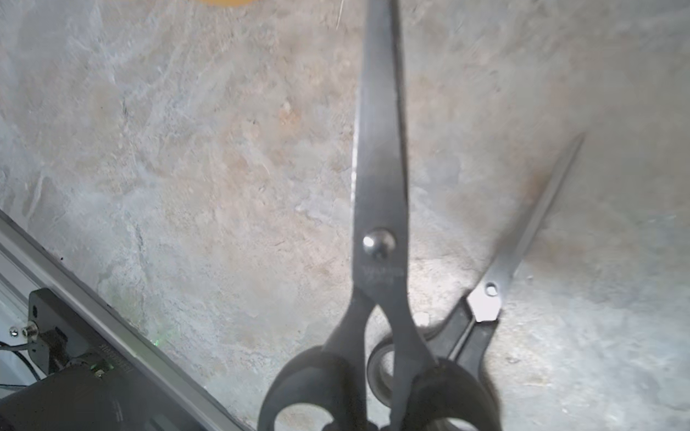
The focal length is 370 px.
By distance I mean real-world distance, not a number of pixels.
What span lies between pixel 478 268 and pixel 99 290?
28.5cm

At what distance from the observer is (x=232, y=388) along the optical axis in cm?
24.7

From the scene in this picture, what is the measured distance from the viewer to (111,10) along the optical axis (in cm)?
23.9

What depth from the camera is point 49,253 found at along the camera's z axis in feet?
1.091

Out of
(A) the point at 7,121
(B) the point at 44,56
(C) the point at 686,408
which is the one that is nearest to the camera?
(C) the point at 686,408

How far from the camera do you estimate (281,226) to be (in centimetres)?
20.3

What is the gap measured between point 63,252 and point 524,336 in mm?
343

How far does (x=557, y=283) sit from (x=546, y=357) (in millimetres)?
30

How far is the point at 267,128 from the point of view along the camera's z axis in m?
0.194

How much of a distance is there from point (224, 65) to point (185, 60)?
0.029m

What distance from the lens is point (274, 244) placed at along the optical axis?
0.680ft

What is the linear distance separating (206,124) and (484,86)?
5.98 inches

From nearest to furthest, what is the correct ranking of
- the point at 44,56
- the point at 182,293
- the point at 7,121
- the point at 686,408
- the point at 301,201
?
1. the point at 686,408
2. the point at 301,201
3. the point at 182,293
4. the point at 44,56
5. the point at 7,121

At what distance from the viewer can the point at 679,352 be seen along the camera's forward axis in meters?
0.121

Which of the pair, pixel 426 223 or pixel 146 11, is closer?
pixel 426 223

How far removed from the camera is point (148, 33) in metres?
0.227

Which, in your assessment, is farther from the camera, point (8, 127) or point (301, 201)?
point (8, 127)

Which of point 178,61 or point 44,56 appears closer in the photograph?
point 178,61

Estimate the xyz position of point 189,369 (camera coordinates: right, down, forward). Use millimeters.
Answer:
(-105, 99, 265)

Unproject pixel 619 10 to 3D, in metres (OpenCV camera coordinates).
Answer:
(0.090, -0.063, 0.112)

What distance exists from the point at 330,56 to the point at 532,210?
10.7 cm

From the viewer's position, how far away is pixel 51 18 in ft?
0.885

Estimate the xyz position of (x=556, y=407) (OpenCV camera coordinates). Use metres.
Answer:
(0.089, 0.075, 0.146)
